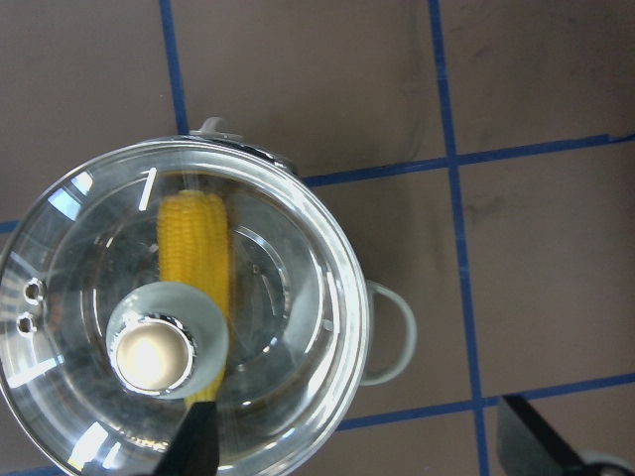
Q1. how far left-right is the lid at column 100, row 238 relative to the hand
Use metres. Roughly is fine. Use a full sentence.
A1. Centering the tool tip on the lid at column 100, row 238 calls for a sideways translation of 0.16 m to the left.

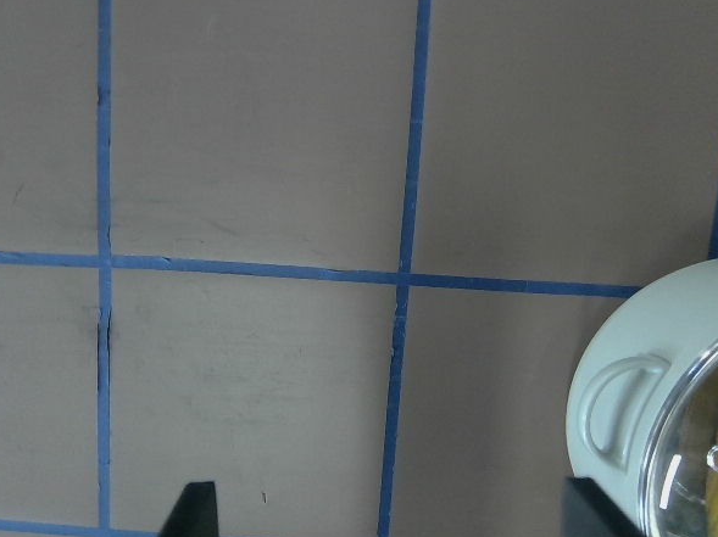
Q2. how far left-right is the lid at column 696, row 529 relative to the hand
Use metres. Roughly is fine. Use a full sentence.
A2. Centering the tool tip on the lid at column 696, row 529 calls for a sideways translation of 0.22 m to the right.

